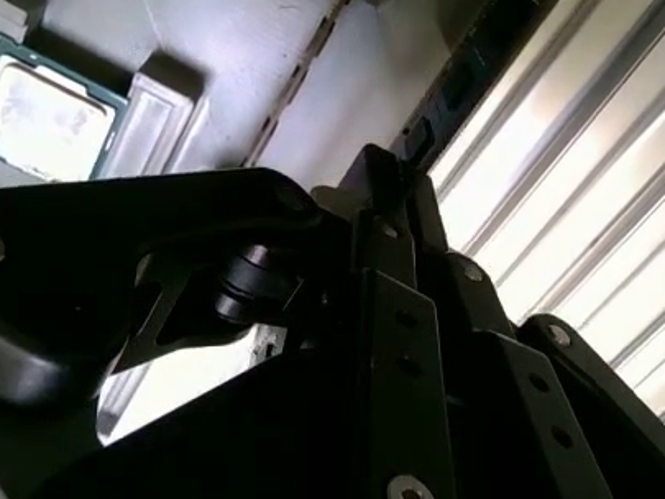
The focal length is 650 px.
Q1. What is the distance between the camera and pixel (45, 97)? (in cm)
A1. Depth: 17.7cm.

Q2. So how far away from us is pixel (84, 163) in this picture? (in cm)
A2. Somewhere near 18.8cm.

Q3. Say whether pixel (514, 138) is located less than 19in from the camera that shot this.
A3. Yes

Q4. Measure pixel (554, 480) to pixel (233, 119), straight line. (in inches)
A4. My estimate is 5.7in.

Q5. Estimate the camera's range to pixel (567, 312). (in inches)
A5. Pixel (567, 312) sits about 9.3in away.

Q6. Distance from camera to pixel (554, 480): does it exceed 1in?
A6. Yes

